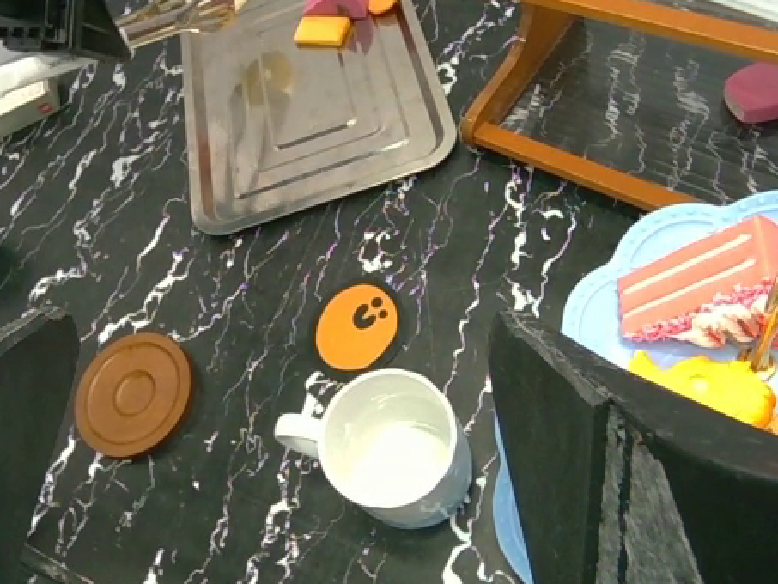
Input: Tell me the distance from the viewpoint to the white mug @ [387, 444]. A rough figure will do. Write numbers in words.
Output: fifty-one centimetres
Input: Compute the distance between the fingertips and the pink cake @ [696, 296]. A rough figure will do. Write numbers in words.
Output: twenty-two centimetres
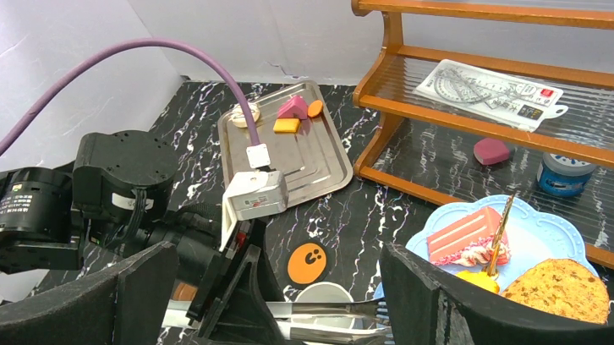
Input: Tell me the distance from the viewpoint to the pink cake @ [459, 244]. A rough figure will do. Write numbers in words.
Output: thirty-three centimetres
